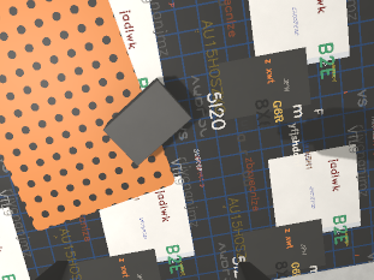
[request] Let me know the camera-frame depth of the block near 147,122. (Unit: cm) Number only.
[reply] 41.9
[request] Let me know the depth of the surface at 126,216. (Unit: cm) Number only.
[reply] 50.2
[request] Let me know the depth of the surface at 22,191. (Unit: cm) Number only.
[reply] 47.7
